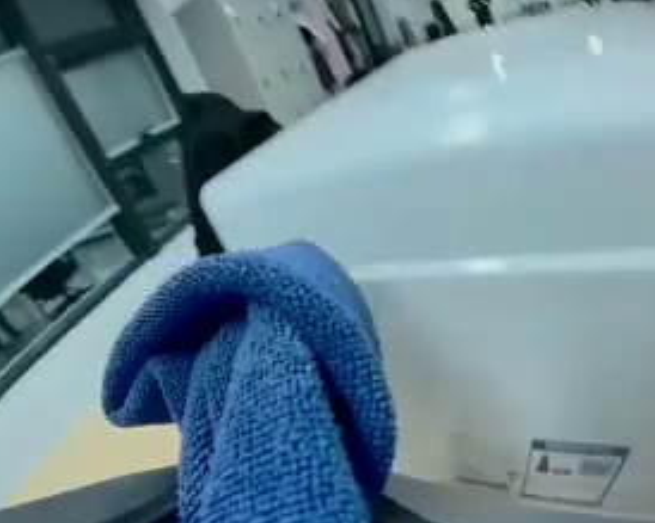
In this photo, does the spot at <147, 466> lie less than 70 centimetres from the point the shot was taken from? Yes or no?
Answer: yes
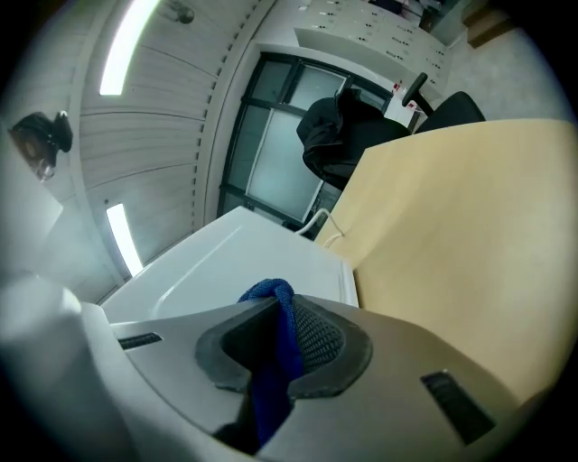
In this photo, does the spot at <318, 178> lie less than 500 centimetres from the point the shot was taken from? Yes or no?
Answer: yes
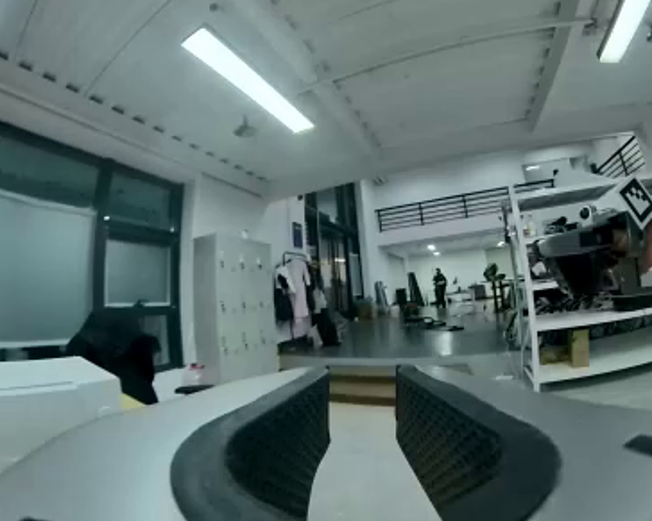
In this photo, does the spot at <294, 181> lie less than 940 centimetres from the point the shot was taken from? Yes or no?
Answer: yes
